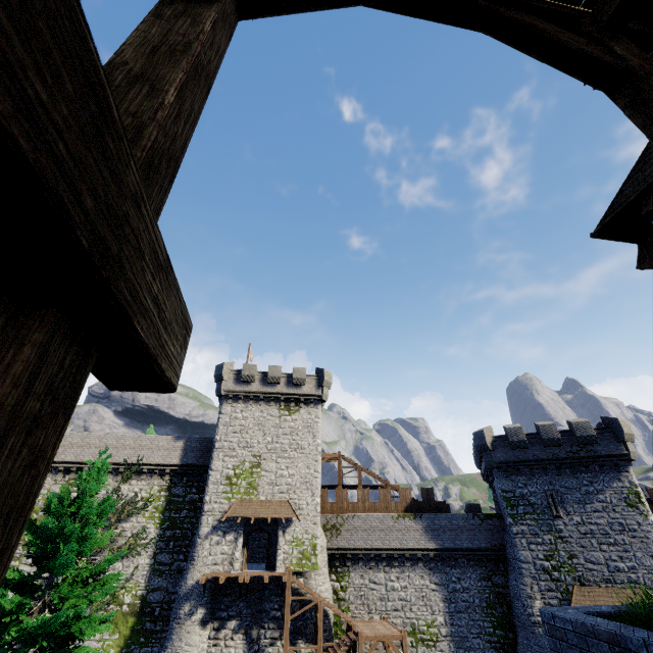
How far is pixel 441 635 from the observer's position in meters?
25.3

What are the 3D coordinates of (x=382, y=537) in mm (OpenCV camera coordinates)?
(4867, 18442, 28578)

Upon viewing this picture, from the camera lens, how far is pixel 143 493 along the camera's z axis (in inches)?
1152

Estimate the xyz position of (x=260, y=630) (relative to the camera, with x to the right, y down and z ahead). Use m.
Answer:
(-4.75, 21.89, 23.55)

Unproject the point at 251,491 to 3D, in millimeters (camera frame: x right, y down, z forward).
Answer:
(-6446, 14163, 28062)

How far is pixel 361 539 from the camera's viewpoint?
28.7 metres

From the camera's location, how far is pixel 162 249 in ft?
3.44

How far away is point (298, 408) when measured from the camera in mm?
32469

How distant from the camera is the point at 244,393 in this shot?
3209 cm

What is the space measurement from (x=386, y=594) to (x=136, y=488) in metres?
23.4

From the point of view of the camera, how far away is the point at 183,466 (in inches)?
1201

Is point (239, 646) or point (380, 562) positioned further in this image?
point (380, 562)

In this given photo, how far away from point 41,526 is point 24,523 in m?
15.0

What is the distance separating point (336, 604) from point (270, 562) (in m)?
6.56

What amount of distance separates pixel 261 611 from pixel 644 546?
28.1 m

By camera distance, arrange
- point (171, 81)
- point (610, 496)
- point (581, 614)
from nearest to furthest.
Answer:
point (171, 81) → point (581, 614) → point (610, 496)

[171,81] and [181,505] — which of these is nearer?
[171,81]

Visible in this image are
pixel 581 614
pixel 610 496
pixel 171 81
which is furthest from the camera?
pixel 610 496

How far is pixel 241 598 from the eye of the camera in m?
24.6

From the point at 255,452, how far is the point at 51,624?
20248mm

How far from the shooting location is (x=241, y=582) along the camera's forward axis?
910 inches

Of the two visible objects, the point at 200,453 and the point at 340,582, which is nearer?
the point at 340,582

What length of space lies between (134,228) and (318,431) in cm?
3255
